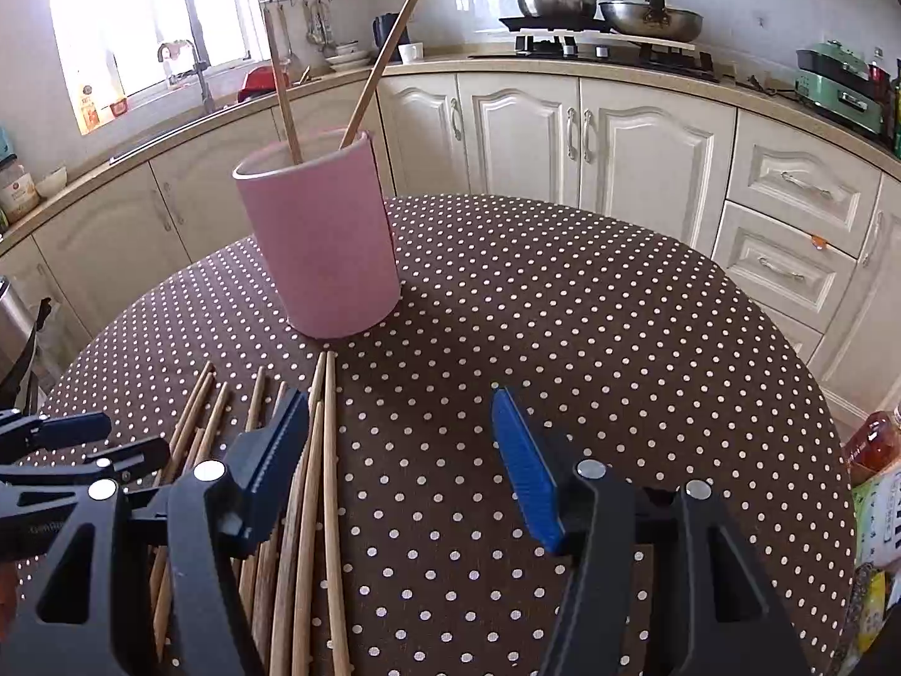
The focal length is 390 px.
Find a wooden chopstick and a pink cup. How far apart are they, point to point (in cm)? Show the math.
Wooden chopstick: pixel (330, 489), depth ≈ 15.4 cm
Pink cup: pixel (320, 219), depth ≈ 19.1 cm
Gap in the image plane ≈ 12.3 cm
Depth gap = 19.1 - 15.4 = 3.7 cm
Straight-line distance = √(gap in the image plane² + depth gap²) = √(12.3² + 3.7²) = 12.8 cm
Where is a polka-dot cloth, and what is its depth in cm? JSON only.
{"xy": [619, 335], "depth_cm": 19.3}
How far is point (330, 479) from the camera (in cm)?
15.7
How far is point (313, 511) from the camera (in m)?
0.147
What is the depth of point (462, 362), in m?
0.205
